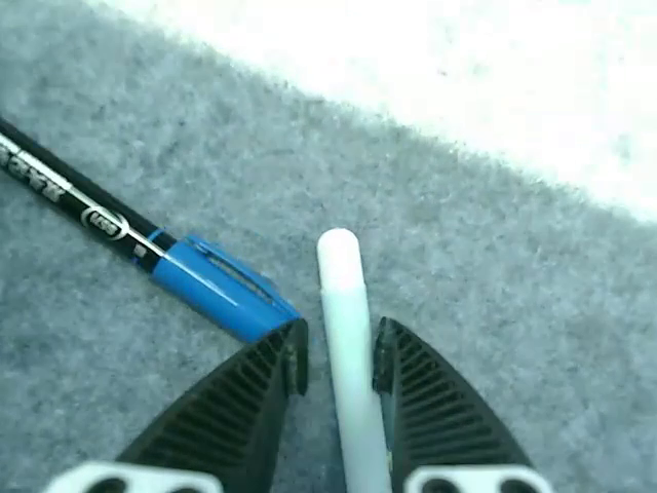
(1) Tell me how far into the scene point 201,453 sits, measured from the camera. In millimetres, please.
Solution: 81
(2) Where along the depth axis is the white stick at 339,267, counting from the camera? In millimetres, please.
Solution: 122
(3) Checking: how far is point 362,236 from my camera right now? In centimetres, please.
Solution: 12.7
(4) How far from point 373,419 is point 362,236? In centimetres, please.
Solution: 4.9
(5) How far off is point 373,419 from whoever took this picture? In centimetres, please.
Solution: 12.2
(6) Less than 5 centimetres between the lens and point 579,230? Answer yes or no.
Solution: No.
